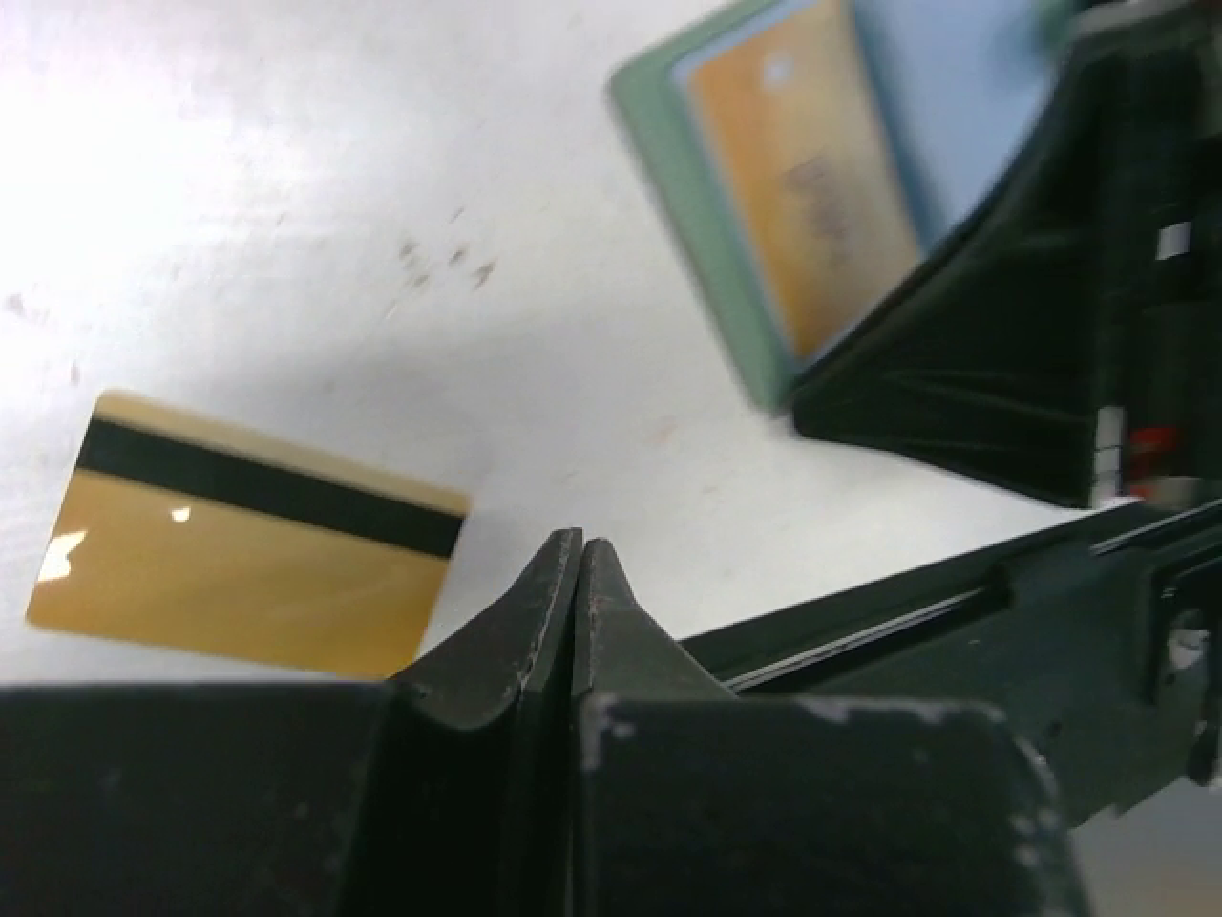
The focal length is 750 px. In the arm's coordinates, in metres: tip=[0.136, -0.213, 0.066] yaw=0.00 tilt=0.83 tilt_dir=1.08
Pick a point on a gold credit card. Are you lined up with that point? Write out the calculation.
Gold credit card: at (210, 535)
Spot straight below the gripper: (495, 498)
Offset right in the picture: about -0.067 m
Offset up in the picture: about -0.003 m
Picture right, in the arm's axes = (cos(yaw), sin(yaw)) = (cos(0.00), sin(0.00)) = (1.000, 0.000)
Picture up, in the arm's axes = (-sin(yaw), cos(yaw)) = (0.000, 1.000)
Move = offset right * picture right + offset up * picture up = -0.067 * (1.000, 0.000) + (-0.003) * (0.000, 1.000) = (-0.067, -0.003) m
Target = tip + move = (0.136, -0.213) + (-0.067, -0.003) = (0.069, -0.216) m
Length of the move = sqrt((-0.067)^2 + (-0.003)^2) = 0.067 m
Lined up (within 0.02 m)? 0.067 >= 0.02, so no
